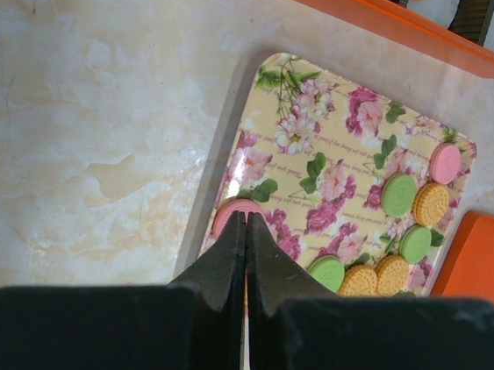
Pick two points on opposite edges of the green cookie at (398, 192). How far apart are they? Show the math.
Physical span ≈ 4.4 cm
Edge pixels: (391, 216), (405, 174)
Apparent span = √((405 − 391)² + (216 − 174)²) = 44 px
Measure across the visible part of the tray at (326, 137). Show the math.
Physical span ≈ 15.8 cm
Edge pixels: (315, 257), (374, 92)
Apparent span = √((374 − 315)² + (257 − 92)²) = 175 px
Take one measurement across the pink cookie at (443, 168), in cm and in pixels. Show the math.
Physical span ≈ 4.4 cm
Edge pixels: (439, 183), (452, 143)
Apparent span = √((452 − 439)² + (183 − 143)²) = 42 px
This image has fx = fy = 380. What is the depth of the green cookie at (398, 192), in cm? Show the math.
Depth = focal length × physical span / apparent span = 380 × 4.4 / 44 = 38.0 cm
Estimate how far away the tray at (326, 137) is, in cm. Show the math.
Depth = focal length × physical span / apparent span = 380 × 15.8 / 175 = 34.3 cm
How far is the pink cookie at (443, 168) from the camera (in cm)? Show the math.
Depth = focal length × physical span / apparent span = 380 × 4.4 / 42 = 39.8 cm
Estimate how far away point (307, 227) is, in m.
0.339
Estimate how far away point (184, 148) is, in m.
0.272
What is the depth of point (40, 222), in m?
0.239
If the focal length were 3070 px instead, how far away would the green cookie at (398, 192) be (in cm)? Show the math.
Depth = focal length × physical span / apparent span = 3070 × 4.4 / 44 = 307.0 cm
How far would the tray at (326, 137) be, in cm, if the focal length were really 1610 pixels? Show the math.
Depth = focal length × physical span / apparent span = 1610 × 15.8 / 175 = 145.4 cm
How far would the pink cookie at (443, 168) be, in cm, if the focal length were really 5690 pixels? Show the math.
Depth = focal length × physical span / apparent span = 5690 × 4.4 / 42 = 596.1 cm
